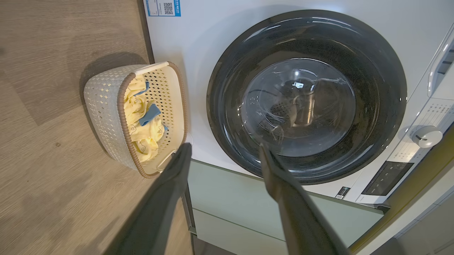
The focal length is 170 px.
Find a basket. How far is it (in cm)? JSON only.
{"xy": [106, 86], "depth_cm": 36.0}
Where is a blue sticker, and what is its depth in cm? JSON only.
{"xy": [158, 10], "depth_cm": 47.6}
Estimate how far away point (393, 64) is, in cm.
34.0
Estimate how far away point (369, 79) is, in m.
0.38
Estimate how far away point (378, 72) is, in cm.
36.1
